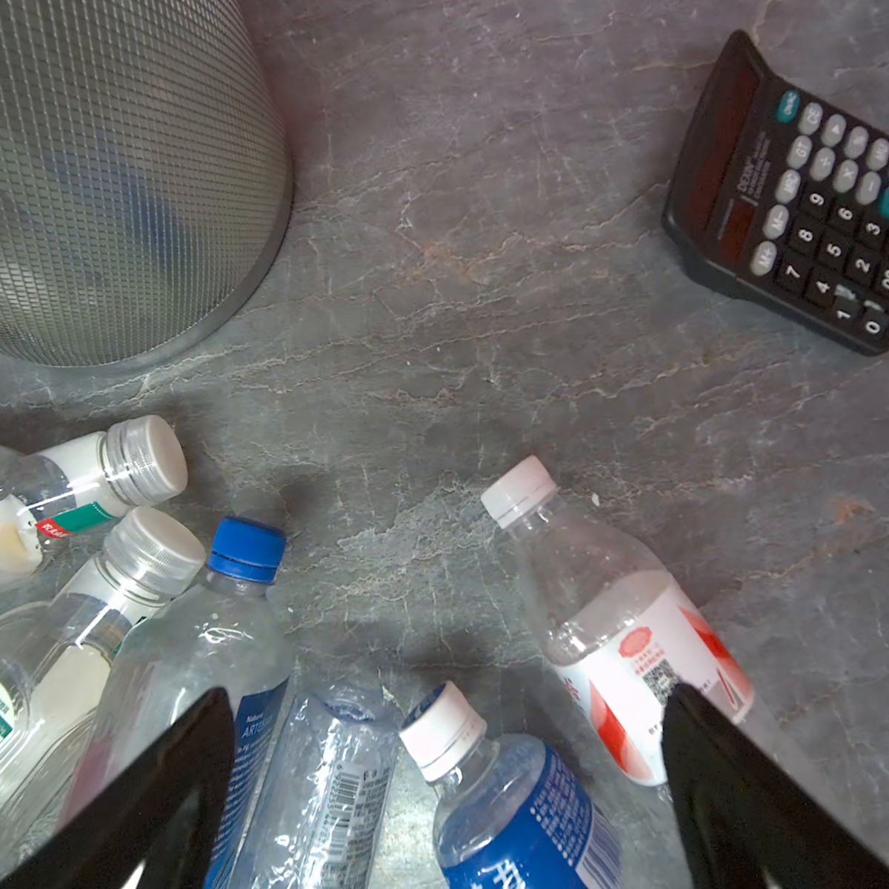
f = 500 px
how do i move the hand so it points straight at the blue-labelled bottle seen at (521,828), left/right and up/down
Tell me briefly.
Answer:
Jog 3.0 centimetres right and 11.2 centimetres down.
Need depth of the blue-labelled bottle seen at (521,828) from the camera. Tell me briefly.
Answer:
The depth is 17.9 centimetres.
